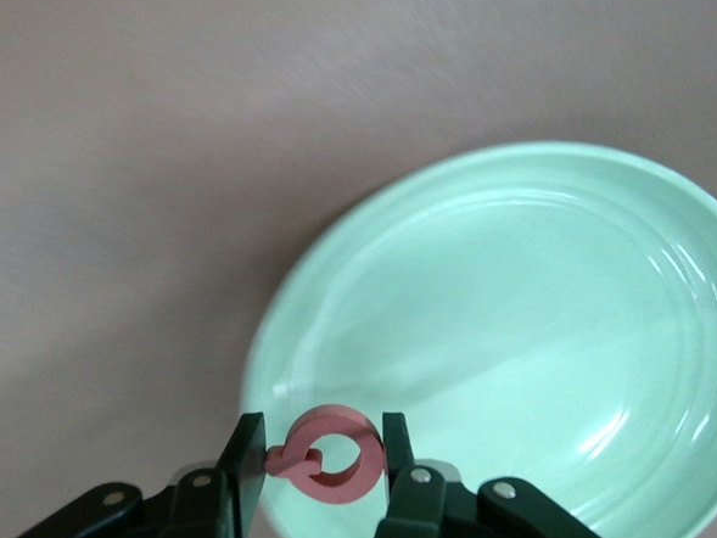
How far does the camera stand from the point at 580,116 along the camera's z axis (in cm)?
16.8

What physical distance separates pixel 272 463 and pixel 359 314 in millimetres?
61

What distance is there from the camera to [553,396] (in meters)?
0.198

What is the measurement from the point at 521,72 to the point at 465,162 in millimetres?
47

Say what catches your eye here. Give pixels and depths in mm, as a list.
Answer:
- mint green plate (532, 300): 185 mm

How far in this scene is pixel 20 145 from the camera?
158mm

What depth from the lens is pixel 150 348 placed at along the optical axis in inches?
7.18

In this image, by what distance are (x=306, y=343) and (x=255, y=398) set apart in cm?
2.7

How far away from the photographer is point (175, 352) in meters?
0.184

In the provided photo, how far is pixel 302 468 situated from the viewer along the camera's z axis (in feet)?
0.493

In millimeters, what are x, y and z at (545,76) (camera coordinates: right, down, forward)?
(65, -67, 163)

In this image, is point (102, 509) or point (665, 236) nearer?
point (102, 509)

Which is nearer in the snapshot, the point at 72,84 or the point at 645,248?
the point at 72,84

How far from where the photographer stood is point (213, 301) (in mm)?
178

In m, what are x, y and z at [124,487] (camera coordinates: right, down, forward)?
(-0.056, 0.052, 0.111)

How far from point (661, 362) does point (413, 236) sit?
0.119m

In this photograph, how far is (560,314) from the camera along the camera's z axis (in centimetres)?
18.7

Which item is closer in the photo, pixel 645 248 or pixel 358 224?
pixel 358 224
